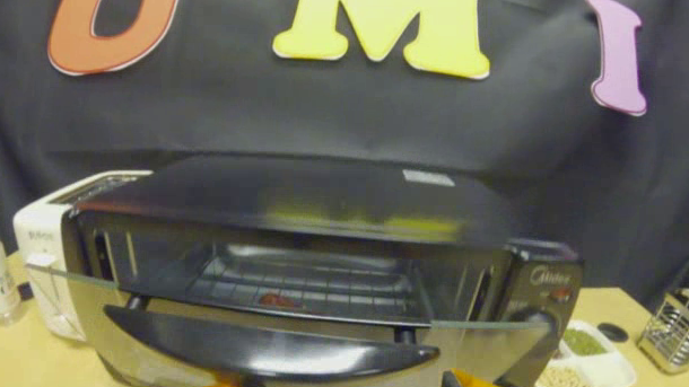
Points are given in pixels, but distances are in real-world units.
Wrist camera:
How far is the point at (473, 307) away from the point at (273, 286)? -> approx. 23.4 centimeters
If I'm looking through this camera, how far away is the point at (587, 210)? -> approx. 59.4 centimeters
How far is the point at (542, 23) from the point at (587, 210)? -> approx. 42.0 centimeters
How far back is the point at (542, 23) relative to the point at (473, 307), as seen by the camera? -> approx. 30.5 centimeters
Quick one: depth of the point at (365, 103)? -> approx. 53.1 centimeters
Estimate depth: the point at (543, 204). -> approx. 58.6 centimeters
